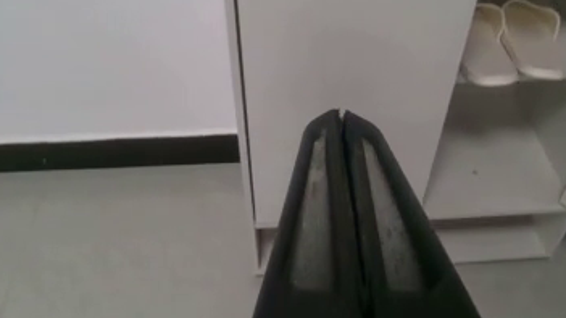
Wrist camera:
Work out how far the spot at (437, 159) is from the floor seen at (26, 291). Roughly is fine.

67 cm

What distance is there between the spot at (70, 284) and the spot at (510, 209)? Roughly is fine.

68 cm

What's the depth to the floor seen at (26, 291)? Roughly is fine.

83 cm

Need the camera-distance difference: the spot at (129, 188) minus the spot at (437, 159). Roughly is fine.

13 cm

Please tell me the depth of the spot at (83, 50) as seen from the camera. Roughly is fine.

81 cm

Tell me if the spot at (29, 220) is nearer to the camera than 70 cm.

no

What depth would a depth sensor at the camera report for the spot at (223, 234)? Roughly is fine.

89 cm

How much distance separates the camera from the spot at (70, 284)? Roughly is fine.

83 cm

